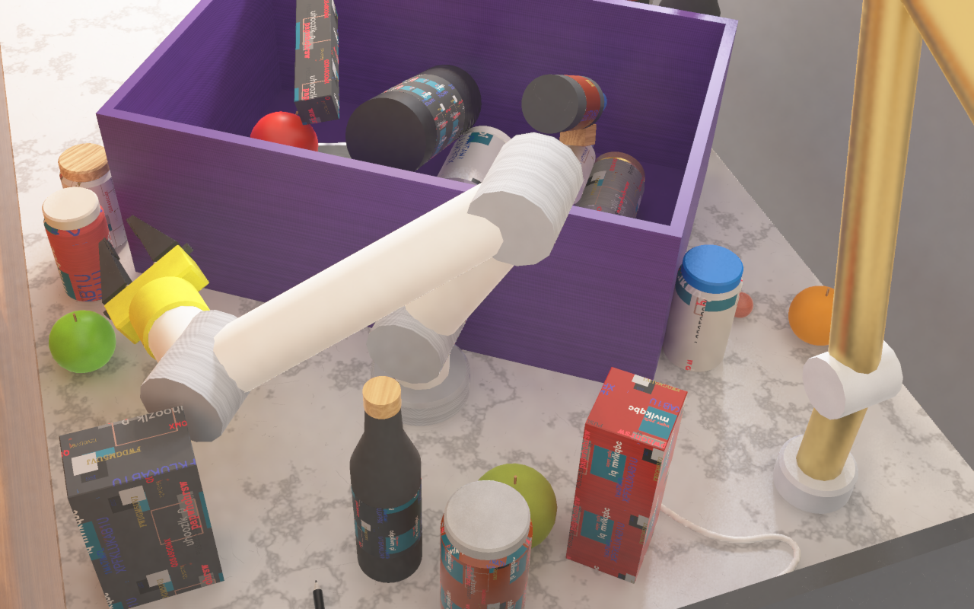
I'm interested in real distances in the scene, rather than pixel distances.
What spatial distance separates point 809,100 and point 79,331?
0.94 metres

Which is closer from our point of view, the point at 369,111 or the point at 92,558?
the point at 92,558

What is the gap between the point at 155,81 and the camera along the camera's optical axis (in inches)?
48.78

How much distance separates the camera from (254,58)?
1.47 meters

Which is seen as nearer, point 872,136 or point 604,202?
point 872,136

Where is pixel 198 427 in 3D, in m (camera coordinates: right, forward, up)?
(-0.246, 0.978, -0.105)

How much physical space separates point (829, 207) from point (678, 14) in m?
0.35

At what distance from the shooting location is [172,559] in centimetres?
98.6

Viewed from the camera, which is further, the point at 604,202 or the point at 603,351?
the point at 604,202

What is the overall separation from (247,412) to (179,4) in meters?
0.82

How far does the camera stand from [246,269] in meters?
1.26

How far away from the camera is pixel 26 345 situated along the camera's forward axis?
1.41m

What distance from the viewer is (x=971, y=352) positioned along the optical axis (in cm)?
130.3

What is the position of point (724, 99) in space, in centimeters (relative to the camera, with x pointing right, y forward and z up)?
(35.3, 170.8, 30.5)

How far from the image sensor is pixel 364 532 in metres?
0.99

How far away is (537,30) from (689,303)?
1.417 ft

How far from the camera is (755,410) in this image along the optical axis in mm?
1198

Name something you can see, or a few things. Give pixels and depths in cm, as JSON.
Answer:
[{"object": "block", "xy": [579, 136], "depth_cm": 132.2}]
